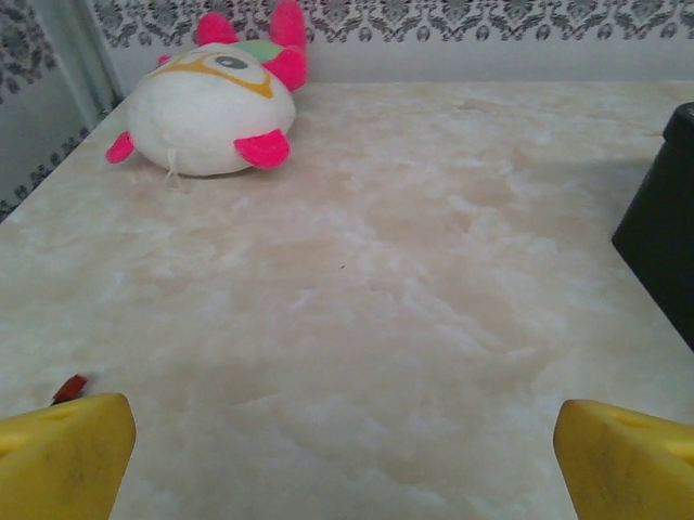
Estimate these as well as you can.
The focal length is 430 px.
Q: Say whether the spot at pixel [71, 293] sits closer to the lens than the spot at pixel [210, 222] does.
A: Yes
Q: Distance to the spot at pixel [77, 68] exceeds distance to the spot at pixel [643, 385] by how much?
A: Around 0.259 metres
Q: Tell me whether the spot at pixel [488, 243] is closer to the camera than the spot at pixel [337, 457].
A: No
Q: The spot at pixel [106, 215] and the spot at pixel [337, 457]: distance?
A: Around 0.242 metres
Q: Give the depth of the spot at pixel [106, 215] relative to the camera.
A: Around 0.307 metres
Q: Give the 3D distance separating the spot at pixel [488, 243] and the spot at pixel [77, 68].
A: Around 0.464 metres
